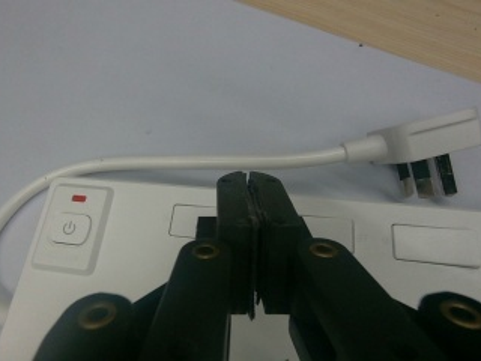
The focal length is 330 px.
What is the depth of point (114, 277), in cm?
13.2
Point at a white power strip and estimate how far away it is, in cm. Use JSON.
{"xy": [117, 226], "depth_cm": 14.0}
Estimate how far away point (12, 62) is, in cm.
22.2
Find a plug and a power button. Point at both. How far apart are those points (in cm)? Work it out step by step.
Plug: at (414, 145), depth ≈ 12.9 cm
Power button: at (71, 223), depth ≈ 14.2 cm
Gap in the image plane ≈ 14.5 cm
Depth gap = 14.2 - 12.9 = 1.3 cm
Straight-line distance = sqrt(gap in the image plane^2 + depth gap^2) = sqrt(14.5^2 + 1.3^2) = 14.6 cm
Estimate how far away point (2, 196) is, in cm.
18.2
